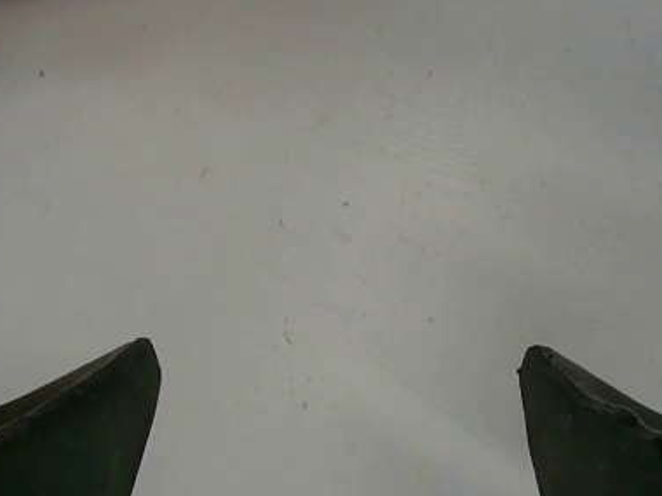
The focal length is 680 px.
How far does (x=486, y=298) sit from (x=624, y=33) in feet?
0.375

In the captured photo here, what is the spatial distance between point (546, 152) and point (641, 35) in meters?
0.055

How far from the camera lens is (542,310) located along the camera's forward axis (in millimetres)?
252

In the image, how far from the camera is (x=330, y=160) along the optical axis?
1.077 feet

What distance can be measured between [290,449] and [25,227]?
0.896 feet

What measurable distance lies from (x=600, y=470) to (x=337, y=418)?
204 millimetres

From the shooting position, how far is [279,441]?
1.013 ft

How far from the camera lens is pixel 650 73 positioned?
0.818 feet

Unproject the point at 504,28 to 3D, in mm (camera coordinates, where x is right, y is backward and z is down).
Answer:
(74, -290, -93)

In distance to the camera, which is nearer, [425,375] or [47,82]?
[425,375]

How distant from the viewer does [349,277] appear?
30.7 cm

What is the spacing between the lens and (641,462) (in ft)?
0.271

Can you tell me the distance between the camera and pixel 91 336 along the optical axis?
15.89 inches

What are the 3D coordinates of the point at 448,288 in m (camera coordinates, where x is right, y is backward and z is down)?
(0.048, -0.277, 0.016)

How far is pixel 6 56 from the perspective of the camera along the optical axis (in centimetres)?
53.8

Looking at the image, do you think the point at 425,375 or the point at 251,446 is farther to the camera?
the point at 251,446

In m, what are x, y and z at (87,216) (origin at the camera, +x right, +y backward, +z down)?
(-0.150, -0.432, -0.019)

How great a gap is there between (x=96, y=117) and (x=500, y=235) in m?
0.293

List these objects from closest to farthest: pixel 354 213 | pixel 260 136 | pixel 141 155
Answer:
pixel 354 213
pixel 260 136
pixel 141 155

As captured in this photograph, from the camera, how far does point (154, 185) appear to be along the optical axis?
0.401m

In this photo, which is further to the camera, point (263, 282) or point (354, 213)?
point (263, 282)

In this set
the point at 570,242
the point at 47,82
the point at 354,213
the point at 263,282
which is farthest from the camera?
the point at 47,82

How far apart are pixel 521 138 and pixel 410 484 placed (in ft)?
0.479
